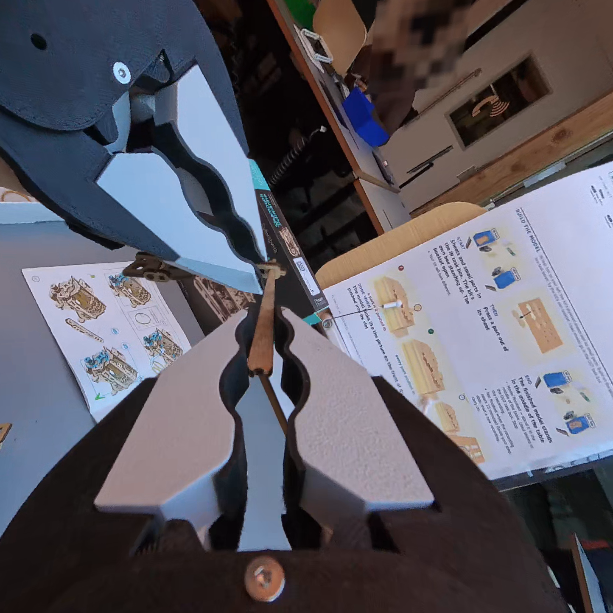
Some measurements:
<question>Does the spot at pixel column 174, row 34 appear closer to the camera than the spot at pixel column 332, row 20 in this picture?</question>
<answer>Yes.</answer>
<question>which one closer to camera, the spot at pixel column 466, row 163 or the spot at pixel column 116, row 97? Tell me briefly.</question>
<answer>The spot at pixel column 116, row 97.</answer>
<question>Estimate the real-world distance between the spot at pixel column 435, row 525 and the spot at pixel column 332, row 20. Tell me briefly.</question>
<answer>2349 mm or so.</answer>
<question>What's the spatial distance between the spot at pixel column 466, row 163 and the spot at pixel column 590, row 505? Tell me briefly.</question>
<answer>I'd say 3901 mm.</answer>
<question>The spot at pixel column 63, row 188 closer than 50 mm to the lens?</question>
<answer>No.</answer>
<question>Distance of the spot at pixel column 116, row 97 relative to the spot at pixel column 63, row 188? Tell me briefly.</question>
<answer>Approximately 34 mm.</answer>
